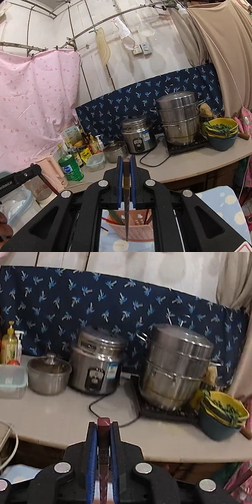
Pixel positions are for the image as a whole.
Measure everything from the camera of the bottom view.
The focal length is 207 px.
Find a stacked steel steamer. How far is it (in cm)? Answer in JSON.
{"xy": [176, 365], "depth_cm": 74.1}
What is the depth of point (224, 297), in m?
1.04
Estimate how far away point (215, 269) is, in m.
1.03
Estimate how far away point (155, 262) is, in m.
1.02
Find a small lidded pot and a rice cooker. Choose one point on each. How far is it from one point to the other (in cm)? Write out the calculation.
Small lidded pot: pixel (48, 374), depth ~ 78.6 cm
Rice cooker: pixel (98, 365), depth ~ 83.1 cm
Offset in the image plane ~ 19.3 cm
Depth offset = 83.1 - 78.6 = 4.5 cm
Distance = sqrt(offset in the image plane**2 + depth offset**2) = sqrt(19.3**2 + 4.5**2) = 19.8 cm
